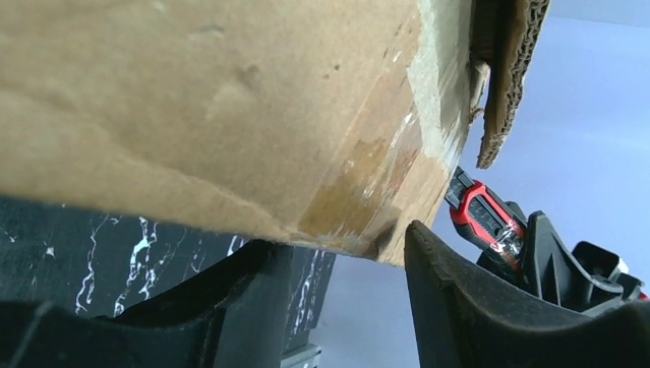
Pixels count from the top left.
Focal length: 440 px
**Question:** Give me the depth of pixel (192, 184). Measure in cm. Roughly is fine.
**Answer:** 7 centimeters

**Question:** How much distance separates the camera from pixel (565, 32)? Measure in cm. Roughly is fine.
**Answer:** 83 centimeters

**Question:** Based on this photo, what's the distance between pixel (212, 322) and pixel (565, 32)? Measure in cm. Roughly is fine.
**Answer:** 96 centimeters

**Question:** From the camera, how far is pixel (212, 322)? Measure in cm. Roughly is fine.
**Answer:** 7 centimeters

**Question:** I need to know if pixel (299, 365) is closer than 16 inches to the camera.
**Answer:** no

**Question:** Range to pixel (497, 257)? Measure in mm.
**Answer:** 283 millimeters

